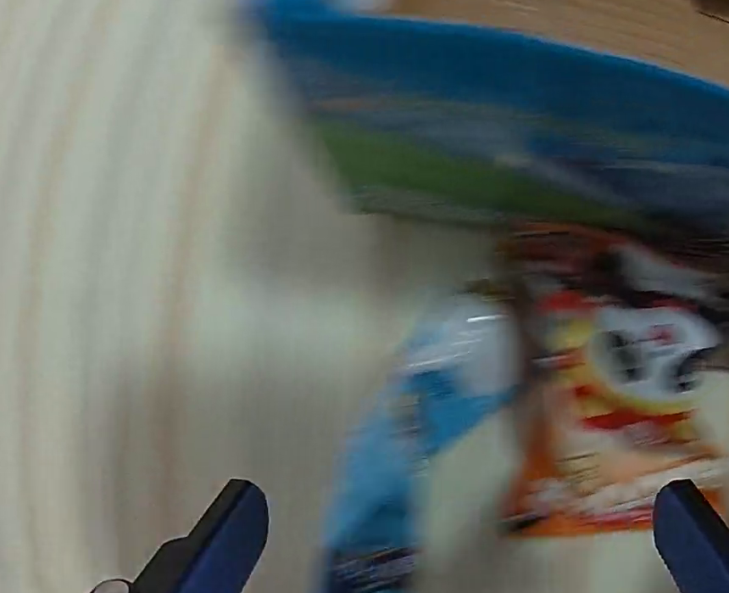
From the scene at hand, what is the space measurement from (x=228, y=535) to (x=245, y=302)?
103mm

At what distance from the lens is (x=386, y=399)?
0.512 feet

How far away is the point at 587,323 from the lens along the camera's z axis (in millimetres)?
142

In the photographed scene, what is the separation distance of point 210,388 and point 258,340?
1.02 inches

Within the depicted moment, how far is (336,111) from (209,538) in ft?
0.267

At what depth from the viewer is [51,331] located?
20.0 centimetres

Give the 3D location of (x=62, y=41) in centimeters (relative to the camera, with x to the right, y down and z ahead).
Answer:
(-16.6, -13.5, 21.8)

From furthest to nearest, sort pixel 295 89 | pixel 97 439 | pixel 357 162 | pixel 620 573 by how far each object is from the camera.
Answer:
pixel 97 439 → pixel 620 573 → pixel 357 162 → pixel 295 89

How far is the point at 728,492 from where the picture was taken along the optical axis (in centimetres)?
15.2

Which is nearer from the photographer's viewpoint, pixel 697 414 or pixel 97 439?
pixel 697 414

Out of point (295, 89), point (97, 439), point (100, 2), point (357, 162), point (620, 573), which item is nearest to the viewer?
point (295, 89)

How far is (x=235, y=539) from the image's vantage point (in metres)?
0.097

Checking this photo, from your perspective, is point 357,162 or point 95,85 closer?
point 357,162

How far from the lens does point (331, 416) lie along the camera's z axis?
177 millimetres

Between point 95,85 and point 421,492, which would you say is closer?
point 421,492

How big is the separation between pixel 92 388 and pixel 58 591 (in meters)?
0.108

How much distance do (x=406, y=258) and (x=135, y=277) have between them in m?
0.108

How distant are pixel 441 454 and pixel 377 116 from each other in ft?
0.393

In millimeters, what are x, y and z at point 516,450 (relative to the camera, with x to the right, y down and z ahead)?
(51, 52, 167)

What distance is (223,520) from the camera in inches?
3.72

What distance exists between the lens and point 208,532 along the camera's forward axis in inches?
3.54

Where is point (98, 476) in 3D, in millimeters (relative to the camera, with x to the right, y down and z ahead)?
(-115, 71, 190)

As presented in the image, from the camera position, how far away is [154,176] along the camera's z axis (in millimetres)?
198
